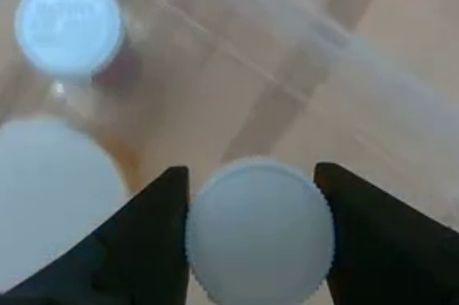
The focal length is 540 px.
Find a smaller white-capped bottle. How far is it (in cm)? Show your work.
Pixel: (68, 23)
Endpoints: (15, 31), (126, 31)
Apparent size = 126 - 15 = 111 px
Real size ~ 2.7 cm
Distance from the camera = focal length * real size / apparent size = 540 * 2.7 / 111 = 13.1 cm
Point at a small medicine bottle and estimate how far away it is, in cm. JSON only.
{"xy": [260, 239], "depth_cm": 9.2}
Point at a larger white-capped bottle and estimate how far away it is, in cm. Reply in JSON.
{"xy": [30, 203], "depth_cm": 12.4}
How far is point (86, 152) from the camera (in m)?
0.126
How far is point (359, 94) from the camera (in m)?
0.202
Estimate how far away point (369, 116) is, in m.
0.202
